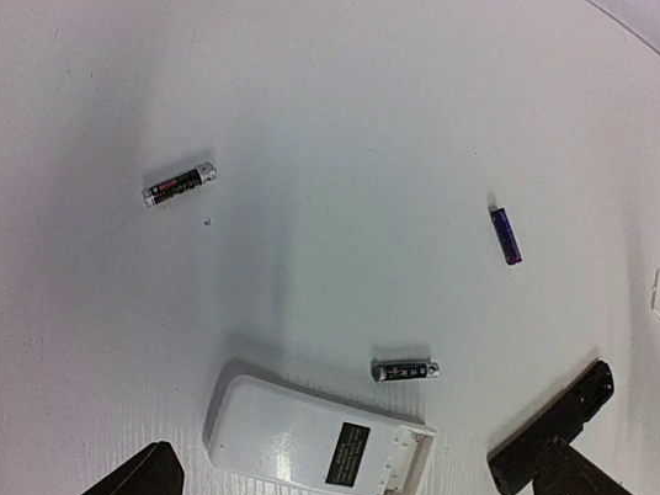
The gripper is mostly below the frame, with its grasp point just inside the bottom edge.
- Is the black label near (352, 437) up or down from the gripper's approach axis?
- Move down.
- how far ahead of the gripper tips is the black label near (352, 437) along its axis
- That'd be 9.4 centimeters.
